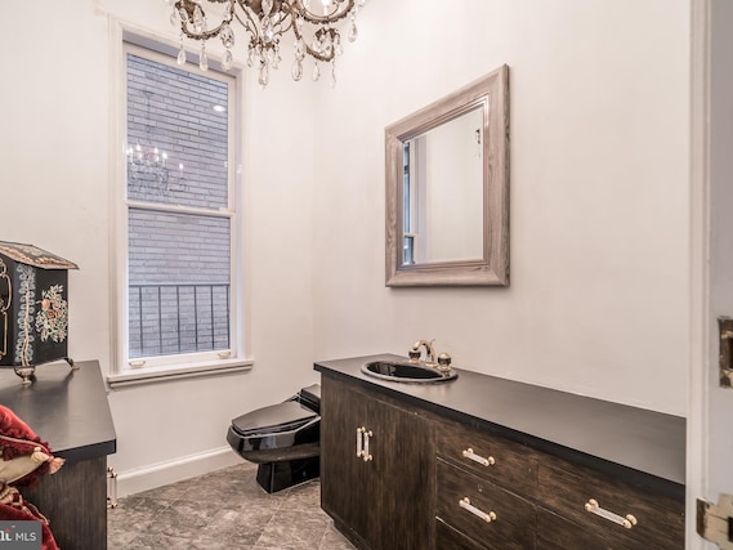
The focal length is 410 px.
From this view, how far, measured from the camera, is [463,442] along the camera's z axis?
1.31 m

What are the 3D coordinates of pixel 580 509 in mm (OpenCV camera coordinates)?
(519, 569, 992)

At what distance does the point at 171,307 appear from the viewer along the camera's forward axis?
2757 mm

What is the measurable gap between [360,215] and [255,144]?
3.15ft

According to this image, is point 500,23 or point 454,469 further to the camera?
point 500,23

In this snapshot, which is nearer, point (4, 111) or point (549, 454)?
point (549, 454)

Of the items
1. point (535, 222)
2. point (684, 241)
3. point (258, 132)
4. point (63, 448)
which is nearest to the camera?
point (63, 448)

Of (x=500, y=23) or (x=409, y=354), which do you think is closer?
(x=500, y=23)

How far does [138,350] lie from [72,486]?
185cm

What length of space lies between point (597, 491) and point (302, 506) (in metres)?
1.82

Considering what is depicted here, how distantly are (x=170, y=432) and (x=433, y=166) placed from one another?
7.51 feet

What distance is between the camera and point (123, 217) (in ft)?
8.20

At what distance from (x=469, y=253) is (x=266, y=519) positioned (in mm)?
1765

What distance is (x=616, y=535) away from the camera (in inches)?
36.6

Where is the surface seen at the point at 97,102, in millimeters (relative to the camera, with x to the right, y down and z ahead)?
(-1553, -997, 2344)

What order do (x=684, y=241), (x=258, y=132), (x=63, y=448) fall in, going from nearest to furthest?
(x=63, y=448) → (x=684, y=241) → (x=258, y=132)

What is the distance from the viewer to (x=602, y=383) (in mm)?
1433

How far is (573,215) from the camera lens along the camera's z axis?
151 centimetres

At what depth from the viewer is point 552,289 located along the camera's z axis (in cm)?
159

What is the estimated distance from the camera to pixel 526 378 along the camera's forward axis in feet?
5.51

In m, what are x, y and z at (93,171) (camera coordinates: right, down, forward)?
(-1.58, -0.60, 2.35)

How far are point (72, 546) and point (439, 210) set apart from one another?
6.08 ft

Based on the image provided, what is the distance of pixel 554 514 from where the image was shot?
41.2 inches
